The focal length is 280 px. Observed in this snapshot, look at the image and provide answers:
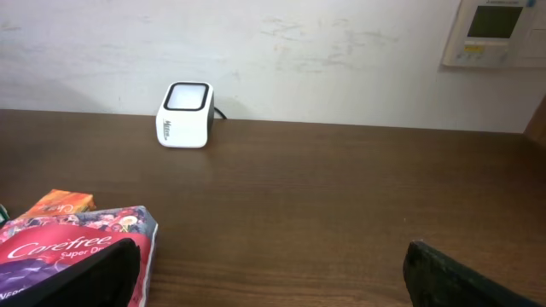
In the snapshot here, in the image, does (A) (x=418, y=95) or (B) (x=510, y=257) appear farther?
(A) (x=418, y=95)

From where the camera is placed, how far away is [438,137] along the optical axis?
58.7 cm

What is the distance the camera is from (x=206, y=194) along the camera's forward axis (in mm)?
391

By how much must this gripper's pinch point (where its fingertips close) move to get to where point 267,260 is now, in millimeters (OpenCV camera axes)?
(-3, 81, 202)

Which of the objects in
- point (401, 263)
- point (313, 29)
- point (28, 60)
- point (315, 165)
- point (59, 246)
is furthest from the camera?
point (28, 60)

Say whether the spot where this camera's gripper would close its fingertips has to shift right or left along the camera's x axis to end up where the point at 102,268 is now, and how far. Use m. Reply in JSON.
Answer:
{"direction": "left", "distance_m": 0.046}

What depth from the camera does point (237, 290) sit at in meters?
0.266

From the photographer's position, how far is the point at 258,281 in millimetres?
274

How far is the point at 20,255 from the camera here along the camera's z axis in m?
0.224

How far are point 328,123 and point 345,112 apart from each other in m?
0.043

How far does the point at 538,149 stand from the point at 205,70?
698 millimetres

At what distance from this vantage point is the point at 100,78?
600 mm

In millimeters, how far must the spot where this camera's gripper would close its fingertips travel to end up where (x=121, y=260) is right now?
47

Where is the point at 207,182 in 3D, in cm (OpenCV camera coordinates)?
(-9.5, 4.5, 41.8)

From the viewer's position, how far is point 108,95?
619 millimetres

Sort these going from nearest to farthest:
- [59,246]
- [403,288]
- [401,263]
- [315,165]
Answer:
[59,246], [403,288], [401,263], [315,165]

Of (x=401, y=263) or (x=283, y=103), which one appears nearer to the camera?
(x=401, y=263)

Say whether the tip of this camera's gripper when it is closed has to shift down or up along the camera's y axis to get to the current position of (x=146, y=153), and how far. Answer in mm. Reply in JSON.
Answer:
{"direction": "up", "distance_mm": 34}

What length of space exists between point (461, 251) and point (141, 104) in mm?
642

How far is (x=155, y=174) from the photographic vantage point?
16.90 inches

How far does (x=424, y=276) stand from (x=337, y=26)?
0.537m

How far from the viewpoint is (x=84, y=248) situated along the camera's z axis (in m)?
0.231

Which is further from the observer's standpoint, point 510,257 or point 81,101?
point 81,101

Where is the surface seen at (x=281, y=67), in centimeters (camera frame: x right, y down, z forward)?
(2.4, -17.7, 57.7)

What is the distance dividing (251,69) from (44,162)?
0.402 metres

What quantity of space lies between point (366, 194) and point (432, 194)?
0.102m

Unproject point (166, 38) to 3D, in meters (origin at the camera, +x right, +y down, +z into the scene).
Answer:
(-0.210, -0.230, 0.557)
